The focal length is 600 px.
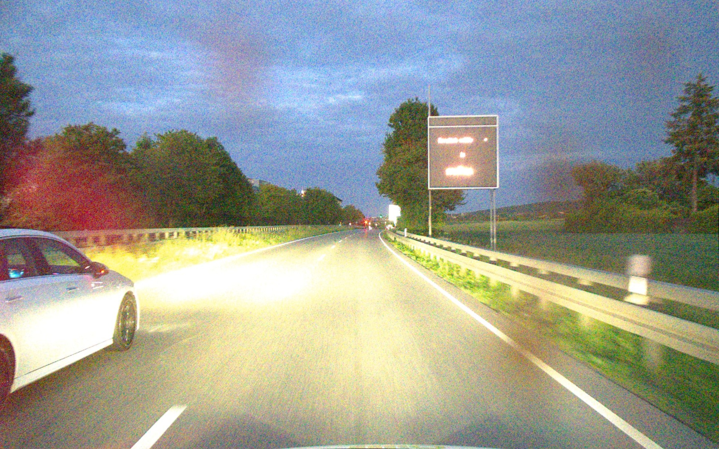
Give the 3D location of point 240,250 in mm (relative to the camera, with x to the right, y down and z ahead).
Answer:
(-5925, 1344, 28746)

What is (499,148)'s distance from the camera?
30840 mm

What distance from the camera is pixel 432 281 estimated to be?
16.1 m

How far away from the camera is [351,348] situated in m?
7.42

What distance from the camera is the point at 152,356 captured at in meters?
6.88

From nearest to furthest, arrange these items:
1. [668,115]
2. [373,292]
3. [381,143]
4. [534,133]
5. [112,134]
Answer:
[373,292] < [534,133] < [112,134] < [381,143] < [668,115]

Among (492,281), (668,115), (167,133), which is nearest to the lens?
(492,281)

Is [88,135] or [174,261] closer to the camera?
[174,261]

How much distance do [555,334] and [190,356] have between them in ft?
16.9

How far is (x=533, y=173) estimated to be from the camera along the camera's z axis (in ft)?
101

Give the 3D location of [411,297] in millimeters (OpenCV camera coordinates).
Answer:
(971, 1537, 12737)

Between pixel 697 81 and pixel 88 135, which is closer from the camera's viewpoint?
pixel 88 135

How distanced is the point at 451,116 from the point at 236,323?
2419cm

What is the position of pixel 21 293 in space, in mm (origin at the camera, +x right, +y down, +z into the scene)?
(-2759, 555, 4845)

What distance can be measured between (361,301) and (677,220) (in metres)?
62.6

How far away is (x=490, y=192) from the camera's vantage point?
3283cm

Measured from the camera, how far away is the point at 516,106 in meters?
31.0

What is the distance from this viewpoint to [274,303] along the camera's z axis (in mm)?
11495

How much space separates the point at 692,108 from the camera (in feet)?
205

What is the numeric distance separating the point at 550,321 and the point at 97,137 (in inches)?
1862

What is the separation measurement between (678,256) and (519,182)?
8.15 meters

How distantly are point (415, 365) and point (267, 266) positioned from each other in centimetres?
1463

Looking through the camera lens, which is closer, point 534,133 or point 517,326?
point 517,326
